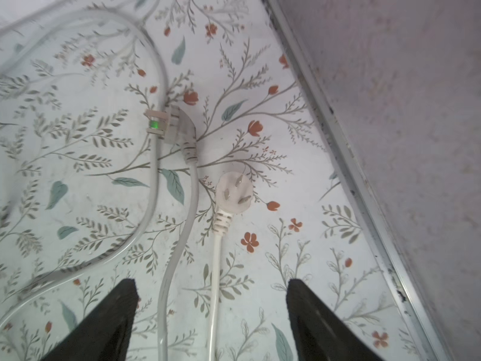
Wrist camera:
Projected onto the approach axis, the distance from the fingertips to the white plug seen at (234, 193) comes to 9 cm.
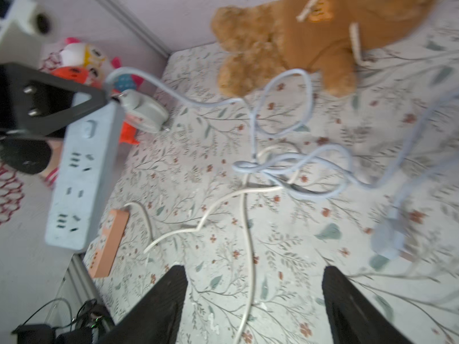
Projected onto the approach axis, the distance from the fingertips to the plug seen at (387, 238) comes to 11 cm.
